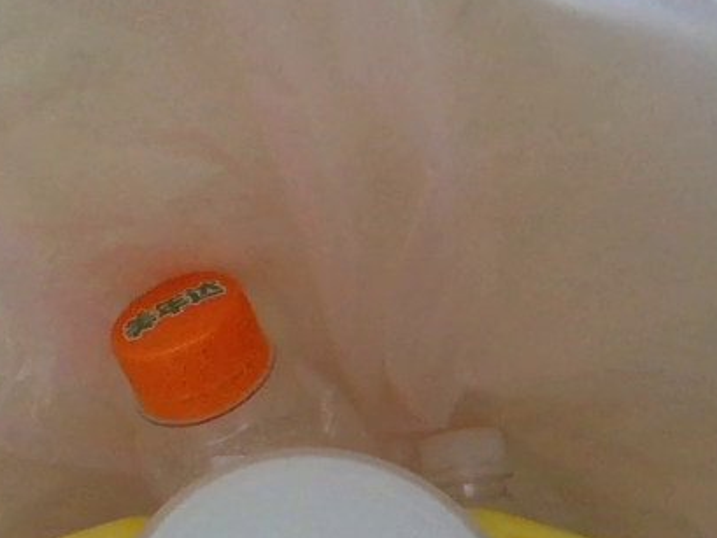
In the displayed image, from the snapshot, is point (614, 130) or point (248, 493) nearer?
point (248, 493)

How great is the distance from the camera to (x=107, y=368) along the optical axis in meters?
0.153

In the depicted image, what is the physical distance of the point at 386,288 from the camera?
13.8 cm

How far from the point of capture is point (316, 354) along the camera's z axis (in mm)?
166

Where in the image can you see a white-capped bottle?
(465, 458)

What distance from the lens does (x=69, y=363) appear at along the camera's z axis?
0.144 metres

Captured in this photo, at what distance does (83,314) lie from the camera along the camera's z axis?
0.136 m

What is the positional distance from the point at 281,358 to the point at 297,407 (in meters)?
0.012

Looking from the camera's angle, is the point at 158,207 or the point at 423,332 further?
the point at 423,332

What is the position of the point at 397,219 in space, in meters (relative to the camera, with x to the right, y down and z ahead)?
(0.006, -0.008, 0.117)

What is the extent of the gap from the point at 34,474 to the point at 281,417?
2.57 inches

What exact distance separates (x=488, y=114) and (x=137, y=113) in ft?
0.156

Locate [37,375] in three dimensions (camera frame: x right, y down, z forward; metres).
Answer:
(-0.068, 0.023, 0.140)

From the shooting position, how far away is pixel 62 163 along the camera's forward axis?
0.101 meters

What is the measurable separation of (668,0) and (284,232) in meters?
0.077

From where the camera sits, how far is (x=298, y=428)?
0.156 meters

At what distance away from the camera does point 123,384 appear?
0.160 meters

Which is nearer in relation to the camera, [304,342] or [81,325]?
[81,325]
